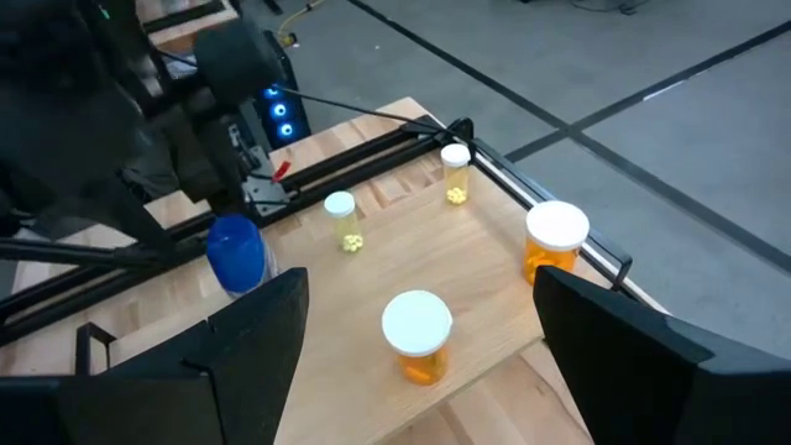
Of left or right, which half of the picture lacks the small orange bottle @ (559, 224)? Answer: left
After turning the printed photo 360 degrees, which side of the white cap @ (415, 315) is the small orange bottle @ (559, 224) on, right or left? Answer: right
